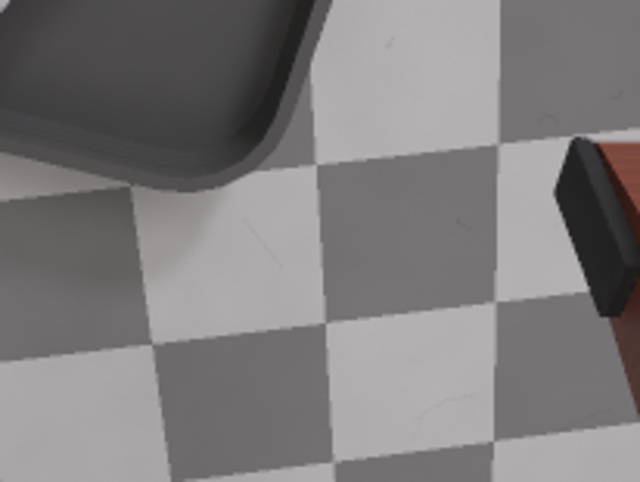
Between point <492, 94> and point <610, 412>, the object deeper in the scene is point <610, 412>.
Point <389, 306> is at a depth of 20.9 centimeters.
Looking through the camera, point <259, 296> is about 20.2 centimeters away.
